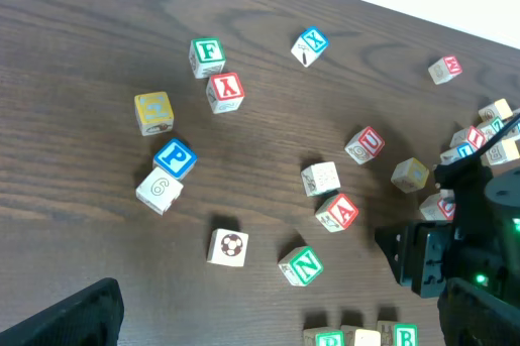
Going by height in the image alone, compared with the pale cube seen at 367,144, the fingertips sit lower.
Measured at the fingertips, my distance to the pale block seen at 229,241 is 21.5 centimetres.
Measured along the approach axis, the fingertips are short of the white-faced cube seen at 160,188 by 19.1 centimetres.
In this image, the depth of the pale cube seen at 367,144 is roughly 39.4 centimetres.
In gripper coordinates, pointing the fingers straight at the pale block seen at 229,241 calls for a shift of 4.5 centimetres left and 11.1 centimetres down.
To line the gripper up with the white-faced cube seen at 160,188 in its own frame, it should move 10.6 centimetres left and 6.2 centimetres down.
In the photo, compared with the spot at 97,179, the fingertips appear lower.
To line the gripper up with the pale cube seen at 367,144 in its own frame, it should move 10.6 centimetres right and 6.1 centimetres down.
